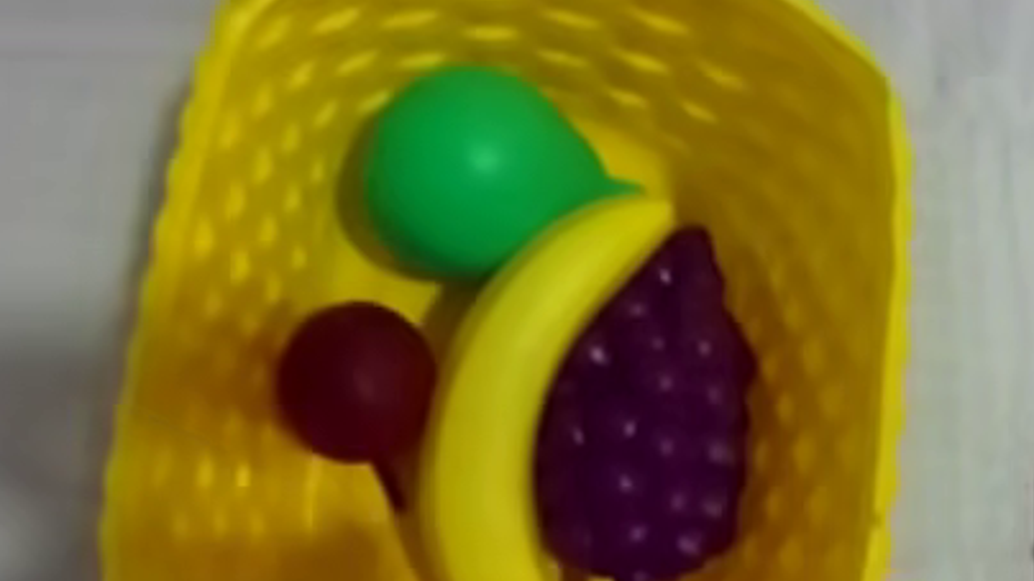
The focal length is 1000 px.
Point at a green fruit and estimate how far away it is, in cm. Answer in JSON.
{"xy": [482, 162], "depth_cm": 29.2}
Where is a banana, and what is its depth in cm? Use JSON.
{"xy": [487, 566], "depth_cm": 28.5}
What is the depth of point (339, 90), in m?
0.29
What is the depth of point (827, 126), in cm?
26.8
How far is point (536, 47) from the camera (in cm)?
30.3
